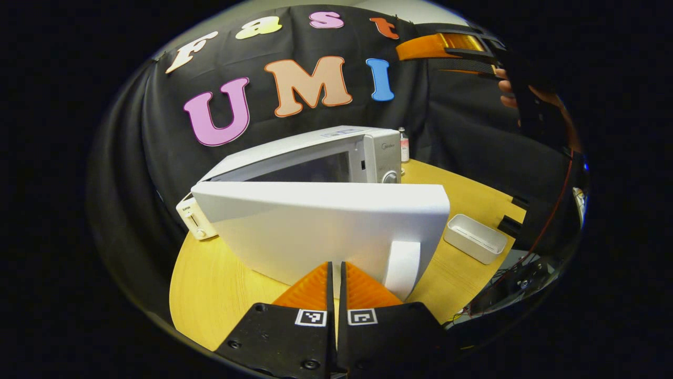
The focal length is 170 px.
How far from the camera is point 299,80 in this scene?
19.94 inches

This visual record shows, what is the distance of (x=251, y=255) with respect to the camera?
9.02 inches

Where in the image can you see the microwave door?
[315, 231]

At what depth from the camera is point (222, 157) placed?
0.544 metres

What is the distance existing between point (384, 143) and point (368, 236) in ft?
0.760

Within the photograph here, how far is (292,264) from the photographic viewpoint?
19.1 cm

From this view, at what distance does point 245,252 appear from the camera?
23.2 centimetres

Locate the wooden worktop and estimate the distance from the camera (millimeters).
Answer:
[221, 284], 272 millimeters

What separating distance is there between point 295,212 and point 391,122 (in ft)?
2.631

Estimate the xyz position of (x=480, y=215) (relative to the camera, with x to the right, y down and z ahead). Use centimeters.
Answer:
(39.6, 6.4, 33.5)

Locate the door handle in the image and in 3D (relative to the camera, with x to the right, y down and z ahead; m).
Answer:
(402, 266), at (0.046, 0.057, 0.102)

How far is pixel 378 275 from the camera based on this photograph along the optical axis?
0.147 meters

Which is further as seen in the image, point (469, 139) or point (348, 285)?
point (469, 139)

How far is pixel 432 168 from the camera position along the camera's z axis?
24.51 inches

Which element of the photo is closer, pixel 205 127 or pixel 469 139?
pixel 205 127

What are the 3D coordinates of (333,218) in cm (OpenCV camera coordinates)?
(-0.3, 1.9, 11.7)

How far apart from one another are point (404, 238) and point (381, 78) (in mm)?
850

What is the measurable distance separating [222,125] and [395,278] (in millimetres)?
721

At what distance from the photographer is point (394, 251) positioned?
109 mm

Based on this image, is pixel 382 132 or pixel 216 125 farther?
pixel 216 125
